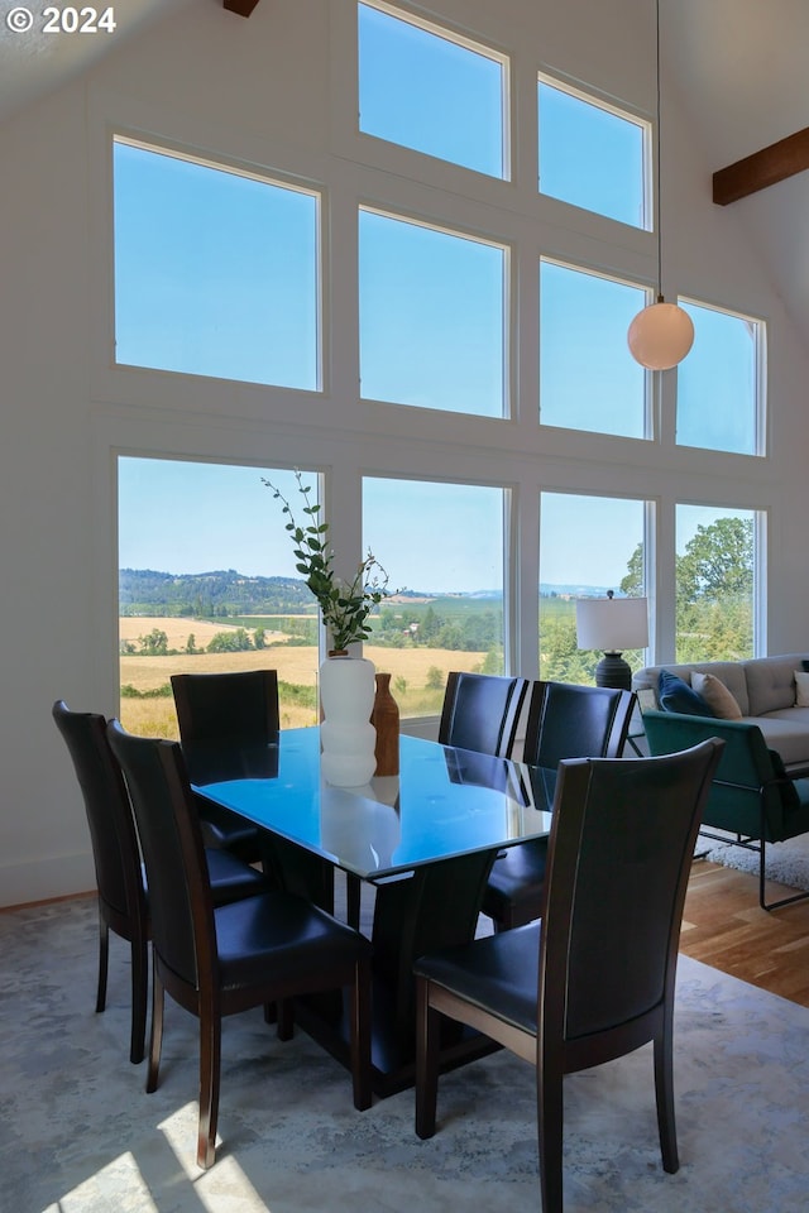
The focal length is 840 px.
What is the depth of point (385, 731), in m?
2.725
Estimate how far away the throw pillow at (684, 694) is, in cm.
476.6
